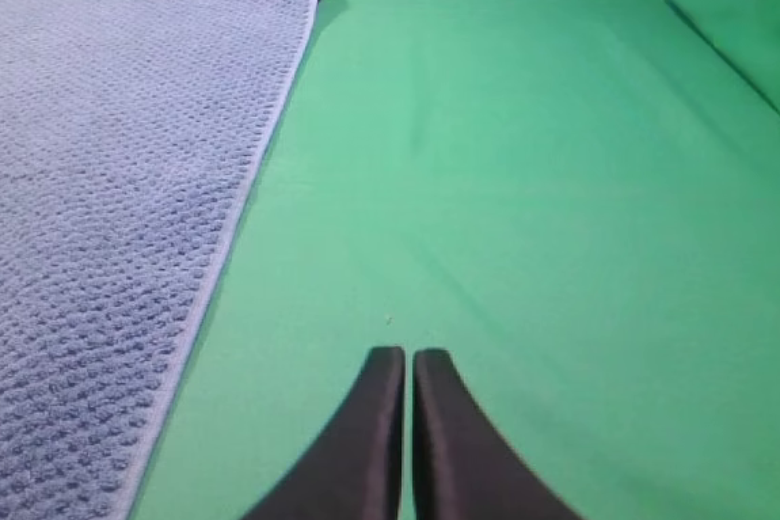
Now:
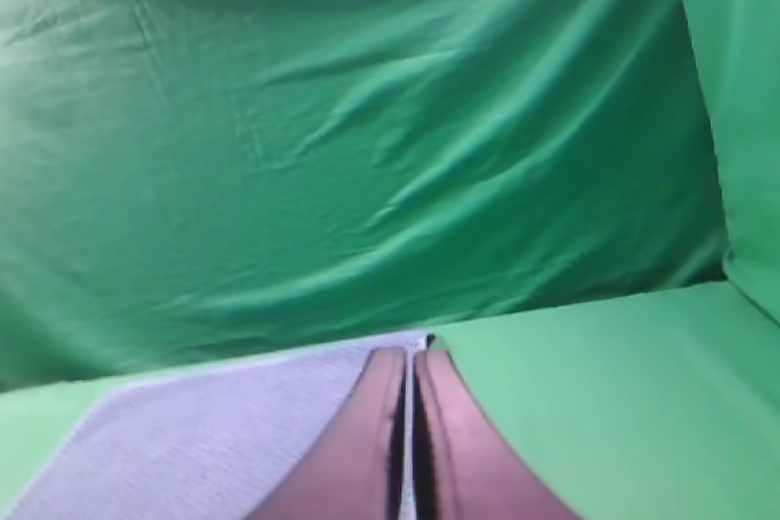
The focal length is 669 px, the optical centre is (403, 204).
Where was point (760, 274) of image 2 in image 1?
out of view
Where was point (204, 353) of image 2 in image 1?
out of view
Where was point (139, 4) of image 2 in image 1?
out of view
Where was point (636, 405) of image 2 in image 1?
[535, 72]
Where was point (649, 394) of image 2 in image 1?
[550, 66]
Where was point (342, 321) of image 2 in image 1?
out of view
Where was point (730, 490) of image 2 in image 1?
[611, 147]
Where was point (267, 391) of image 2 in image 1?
[126, 3]
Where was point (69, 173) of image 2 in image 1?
out of view
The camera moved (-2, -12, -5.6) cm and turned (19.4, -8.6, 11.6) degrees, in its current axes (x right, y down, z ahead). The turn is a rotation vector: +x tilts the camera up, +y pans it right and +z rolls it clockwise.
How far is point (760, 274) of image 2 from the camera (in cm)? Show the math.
In image 1: out of view, so can't triangulate
Estimated depth ~ 65.0 cm
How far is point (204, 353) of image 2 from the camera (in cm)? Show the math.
In image 1: out of view, so can't triangulate
Estimated depth ~ 87.5 cm
